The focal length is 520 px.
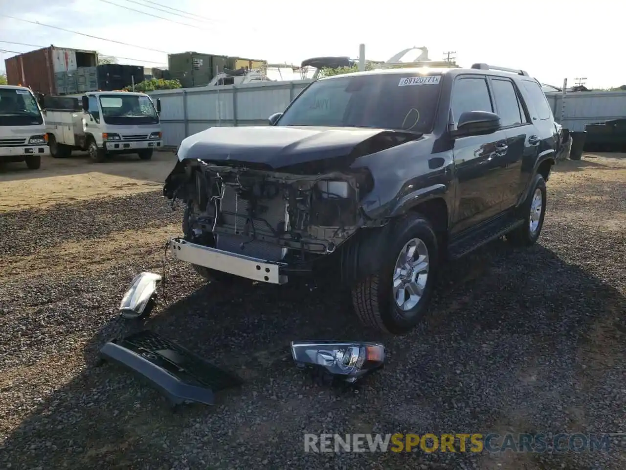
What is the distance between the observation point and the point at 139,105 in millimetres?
17219

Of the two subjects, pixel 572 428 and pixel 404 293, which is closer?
pixel 572 428

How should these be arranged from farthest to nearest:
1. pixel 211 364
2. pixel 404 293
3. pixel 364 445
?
pixel 404 293, pixel 211 364, pixel 364 445

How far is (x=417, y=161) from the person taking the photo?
3668mm

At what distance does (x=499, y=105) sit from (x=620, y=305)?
2.16 m

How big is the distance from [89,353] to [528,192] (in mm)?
4763

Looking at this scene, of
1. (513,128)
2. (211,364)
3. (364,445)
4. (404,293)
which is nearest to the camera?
(364,445)

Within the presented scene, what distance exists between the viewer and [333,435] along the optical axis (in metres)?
2.69

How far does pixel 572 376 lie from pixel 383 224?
153 cm

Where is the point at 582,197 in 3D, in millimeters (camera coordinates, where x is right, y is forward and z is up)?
(5115, 9844, 711)

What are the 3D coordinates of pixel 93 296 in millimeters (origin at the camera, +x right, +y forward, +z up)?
(-1926, 4539, -542)

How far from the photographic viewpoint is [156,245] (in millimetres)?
6262

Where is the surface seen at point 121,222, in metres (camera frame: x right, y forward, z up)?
(-2.84, 7.66, 0.18)

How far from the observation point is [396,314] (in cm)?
371

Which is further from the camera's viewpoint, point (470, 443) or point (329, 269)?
point (329, 269)

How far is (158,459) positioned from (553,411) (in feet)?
7.00

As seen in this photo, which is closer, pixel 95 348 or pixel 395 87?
pixel 95 348

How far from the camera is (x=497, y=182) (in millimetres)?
4965

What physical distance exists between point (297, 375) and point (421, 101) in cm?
245

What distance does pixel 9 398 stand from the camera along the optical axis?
3012mm

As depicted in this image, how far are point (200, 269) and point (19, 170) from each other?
12.9 metres

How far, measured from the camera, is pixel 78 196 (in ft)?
33.5

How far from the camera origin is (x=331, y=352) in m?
3.16
